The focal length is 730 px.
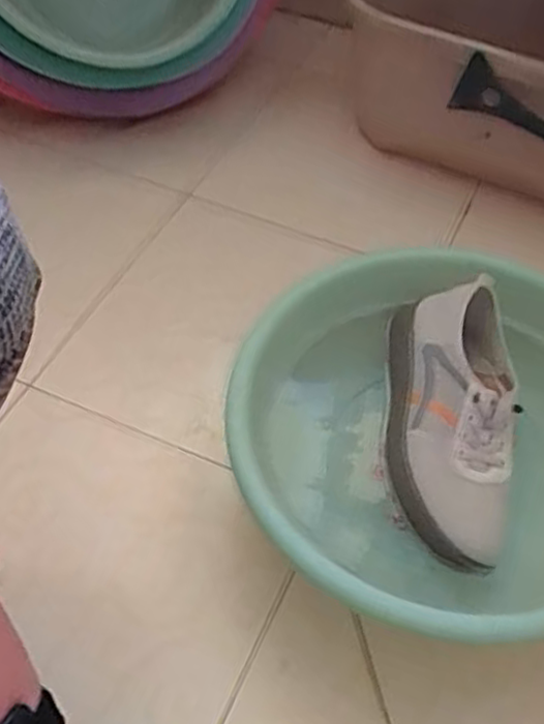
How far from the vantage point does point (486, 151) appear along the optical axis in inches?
32.96

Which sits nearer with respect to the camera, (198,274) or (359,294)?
(359,294)

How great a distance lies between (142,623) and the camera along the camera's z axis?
55.1 centimetres

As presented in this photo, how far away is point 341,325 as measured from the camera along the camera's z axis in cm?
67.3

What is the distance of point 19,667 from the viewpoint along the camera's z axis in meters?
0.33

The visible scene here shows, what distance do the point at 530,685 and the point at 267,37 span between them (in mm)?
946

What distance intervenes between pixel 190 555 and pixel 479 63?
56.3 cm

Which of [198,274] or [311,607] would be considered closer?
[311,607]

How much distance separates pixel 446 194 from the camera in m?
0.94

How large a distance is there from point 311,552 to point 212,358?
0.27 metres

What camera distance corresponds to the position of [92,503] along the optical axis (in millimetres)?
630

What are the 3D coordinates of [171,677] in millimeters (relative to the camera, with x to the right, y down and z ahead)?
(-73, 234, 538)

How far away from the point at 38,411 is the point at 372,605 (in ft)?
1.20

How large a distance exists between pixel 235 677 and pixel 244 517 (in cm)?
12.8

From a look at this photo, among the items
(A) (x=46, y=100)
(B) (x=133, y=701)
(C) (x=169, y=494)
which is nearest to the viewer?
(B) (x=133, y=701)

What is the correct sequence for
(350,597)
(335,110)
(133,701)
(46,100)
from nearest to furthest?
(350,597) < (133,701) < (46,100) < (335,110)

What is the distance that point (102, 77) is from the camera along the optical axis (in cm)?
83.6

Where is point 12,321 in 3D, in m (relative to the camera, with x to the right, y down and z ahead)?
(-0.120, -0.018, 0.350)

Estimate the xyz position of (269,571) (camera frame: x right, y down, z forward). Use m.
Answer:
(0.000, 0.169, 0.583)

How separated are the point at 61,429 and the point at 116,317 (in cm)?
14.6

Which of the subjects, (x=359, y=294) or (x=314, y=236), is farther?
(x=314, y=236)

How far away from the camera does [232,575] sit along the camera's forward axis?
1.911 feet

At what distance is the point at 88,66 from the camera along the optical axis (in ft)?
2.70
